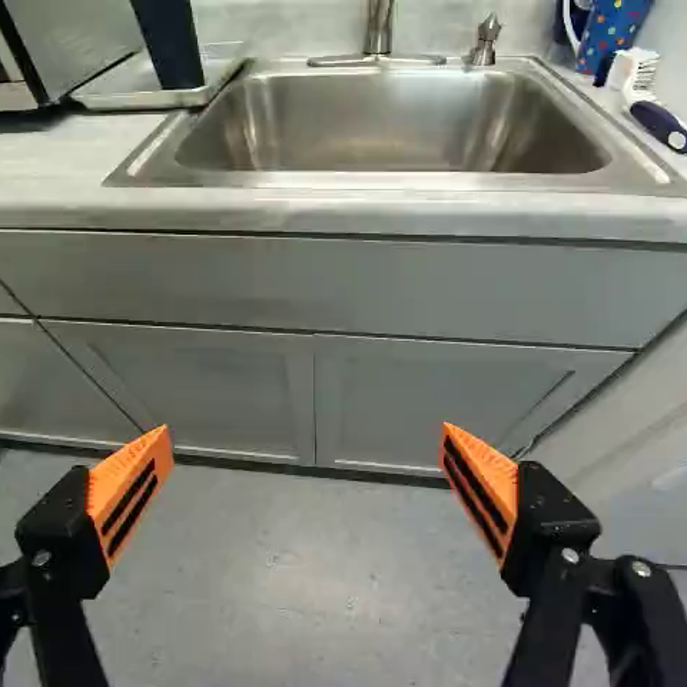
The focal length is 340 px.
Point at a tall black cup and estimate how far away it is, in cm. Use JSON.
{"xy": [166, 20], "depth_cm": 45.2}
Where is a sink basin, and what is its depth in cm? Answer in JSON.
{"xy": [504, 128], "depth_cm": 59.9}
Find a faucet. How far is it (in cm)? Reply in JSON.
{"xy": [379, 27], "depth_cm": 58.8}
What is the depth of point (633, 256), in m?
0.355
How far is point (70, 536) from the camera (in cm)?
10.7
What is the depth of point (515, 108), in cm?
58.5
